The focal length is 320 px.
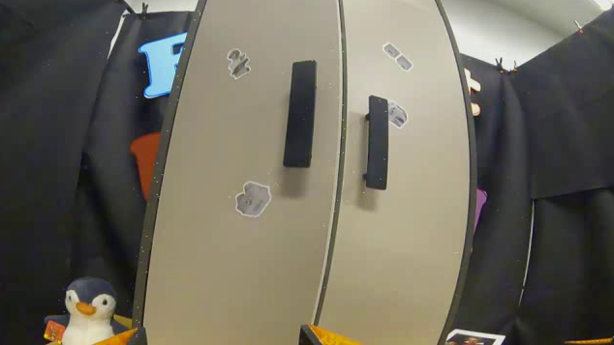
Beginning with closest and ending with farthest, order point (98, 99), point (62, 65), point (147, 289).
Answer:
point (147, 289) → point (62, 65) → point (98, 99)

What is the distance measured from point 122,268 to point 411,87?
1.098 m

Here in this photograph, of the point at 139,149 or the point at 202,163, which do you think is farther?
the point at 139,149

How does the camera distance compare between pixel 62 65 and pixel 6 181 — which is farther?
pixel 62 65

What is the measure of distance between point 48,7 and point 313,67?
3.006 ft

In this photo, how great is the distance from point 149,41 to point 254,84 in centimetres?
97.0

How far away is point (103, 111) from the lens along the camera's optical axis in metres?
0.972

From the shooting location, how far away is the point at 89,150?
93.9 centimetres

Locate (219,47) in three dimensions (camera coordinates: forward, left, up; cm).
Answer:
(46.3, 13.1, 23.5)

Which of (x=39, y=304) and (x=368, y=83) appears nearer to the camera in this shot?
(x=368, y=83)

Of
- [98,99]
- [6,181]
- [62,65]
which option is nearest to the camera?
[6,181]

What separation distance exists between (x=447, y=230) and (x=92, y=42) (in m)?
1.301

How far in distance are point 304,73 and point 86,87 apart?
39.04 inches

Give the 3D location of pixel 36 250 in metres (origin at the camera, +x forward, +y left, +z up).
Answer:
(0.701, 0.859, -0.280)

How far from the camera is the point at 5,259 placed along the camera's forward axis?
1.812 ft

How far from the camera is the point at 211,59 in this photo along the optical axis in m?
0.462

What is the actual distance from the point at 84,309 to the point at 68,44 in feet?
3.171

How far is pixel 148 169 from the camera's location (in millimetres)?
874

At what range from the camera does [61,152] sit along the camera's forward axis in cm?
83.1

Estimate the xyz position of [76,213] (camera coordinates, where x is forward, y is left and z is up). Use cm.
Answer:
(90.2, 82.0, -15.7)

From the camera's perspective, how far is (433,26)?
49.2 cm

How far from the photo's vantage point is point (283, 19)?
1.437 ft

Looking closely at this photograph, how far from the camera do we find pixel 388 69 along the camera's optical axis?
0.438 metres
